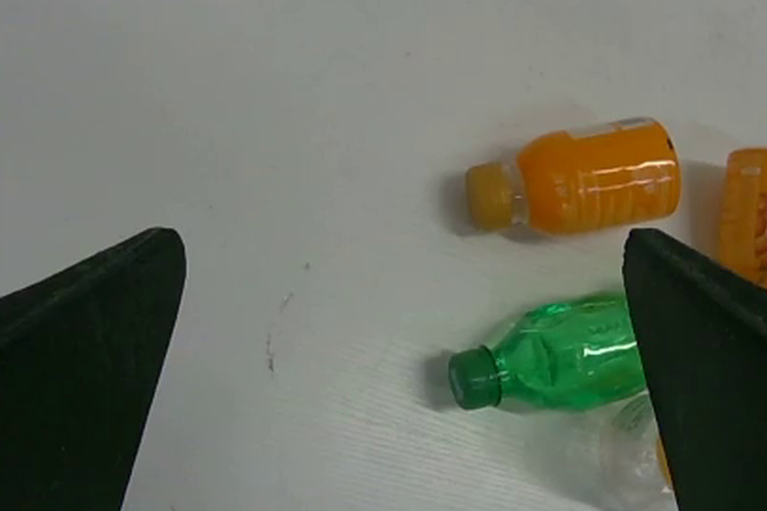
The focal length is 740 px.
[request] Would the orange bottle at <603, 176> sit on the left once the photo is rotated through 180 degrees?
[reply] Yes.
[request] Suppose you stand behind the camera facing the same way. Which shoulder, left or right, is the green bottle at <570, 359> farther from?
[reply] Left.
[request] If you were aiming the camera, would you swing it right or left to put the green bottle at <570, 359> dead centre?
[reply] Right.
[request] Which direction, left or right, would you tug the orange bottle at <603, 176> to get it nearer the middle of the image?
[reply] Left.
